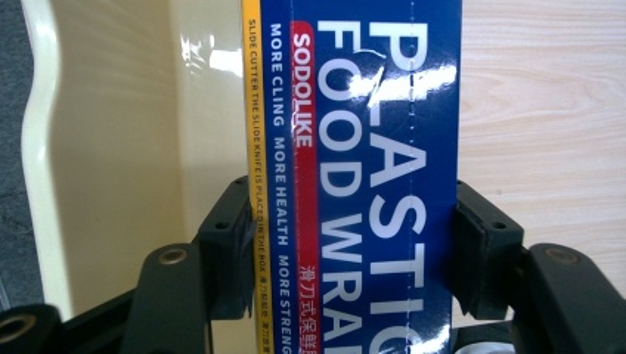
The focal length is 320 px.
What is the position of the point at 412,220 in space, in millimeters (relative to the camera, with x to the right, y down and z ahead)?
(26, 11, 83)

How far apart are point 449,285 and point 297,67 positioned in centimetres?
6.9

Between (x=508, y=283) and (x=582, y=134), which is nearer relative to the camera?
(x=508, y=283)

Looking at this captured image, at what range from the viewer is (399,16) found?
7.8cm

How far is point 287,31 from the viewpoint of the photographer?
76 millimetres

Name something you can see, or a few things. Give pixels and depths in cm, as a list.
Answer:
- box [362, 170]: 8.1 cm

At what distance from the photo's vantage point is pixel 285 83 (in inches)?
3.08

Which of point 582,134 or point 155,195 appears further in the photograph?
point 582,134

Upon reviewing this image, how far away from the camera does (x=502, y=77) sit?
0.302 metres

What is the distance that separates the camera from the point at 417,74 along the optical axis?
8.0 centimetres

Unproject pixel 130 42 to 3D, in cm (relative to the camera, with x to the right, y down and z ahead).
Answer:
(-11.3, -8.4, 19.6)

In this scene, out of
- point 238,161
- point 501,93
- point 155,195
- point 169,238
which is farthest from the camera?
point 501,93

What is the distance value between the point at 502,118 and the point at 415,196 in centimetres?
28.4

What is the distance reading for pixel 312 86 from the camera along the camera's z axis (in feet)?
0.258

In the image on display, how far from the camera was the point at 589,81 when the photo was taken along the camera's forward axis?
315 millimetres

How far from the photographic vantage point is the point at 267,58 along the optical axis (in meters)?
0.077

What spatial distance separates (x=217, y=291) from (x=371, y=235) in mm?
40

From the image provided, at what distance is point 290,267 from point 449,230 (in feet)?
0.141
